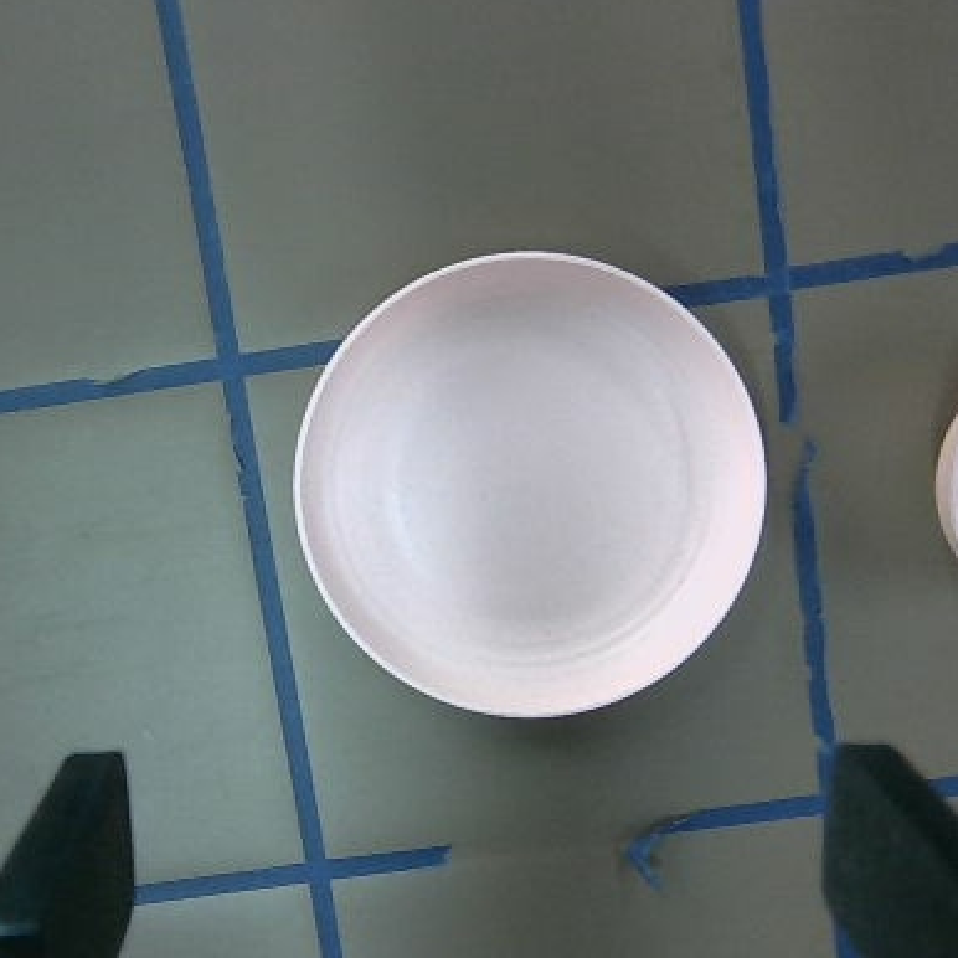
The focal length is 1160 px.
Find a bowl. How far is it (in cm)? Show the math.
Pixel: (529, 452)
Opposite edges: (294, 483), (763, 483)
Size in pixels = 763 − 294 = 469 px
True size ≈ 19.6 cm
Depth = focal length × true size / size in pixels = 1160 × 19.6 / 469 = 48.5 cm
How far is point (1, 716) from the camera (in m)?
0.54
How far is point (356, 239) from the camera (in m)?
0.50
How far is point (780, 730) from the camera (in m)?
0.53
